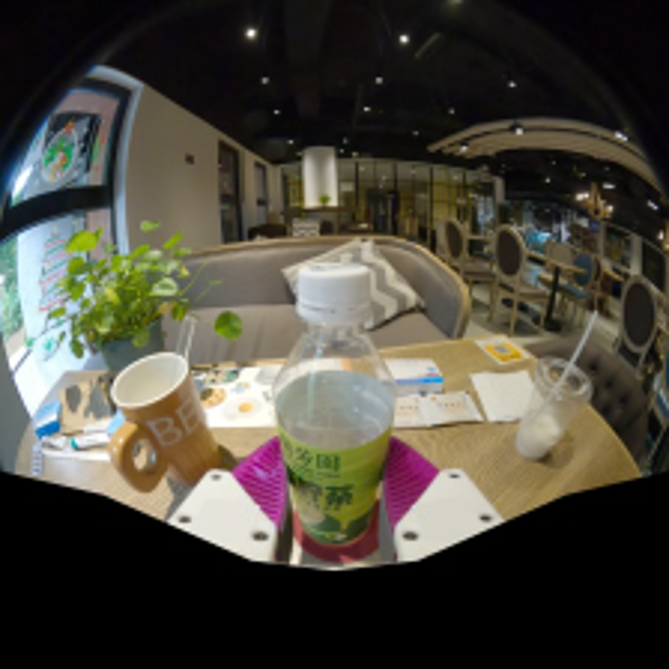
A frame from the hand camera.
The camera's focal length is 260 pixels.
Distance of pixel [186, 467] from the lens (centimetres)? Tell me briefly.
Looks like 20 centimeters.
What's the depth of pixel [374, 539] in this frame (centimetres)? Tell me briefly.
17 centimeters or so.
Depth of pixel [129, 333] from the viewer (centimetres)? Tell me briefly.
Approximately 30 centimeters.
